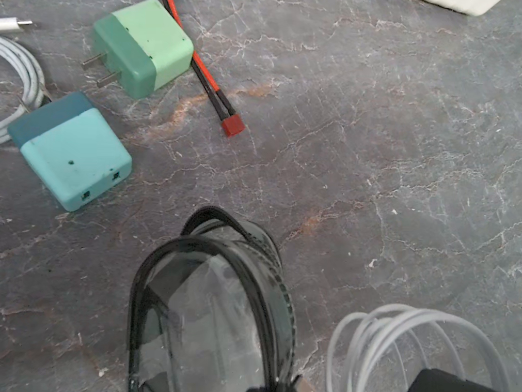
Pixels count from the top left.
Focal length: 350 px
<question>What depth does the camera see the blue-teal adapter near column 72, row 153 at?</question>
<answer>174 millimetres</answer>
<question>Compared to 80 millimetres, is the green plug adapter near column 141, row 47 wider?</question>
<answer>No</answer>
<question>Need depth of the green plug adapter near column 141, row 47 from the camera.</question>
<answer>203 millimetres</answer>
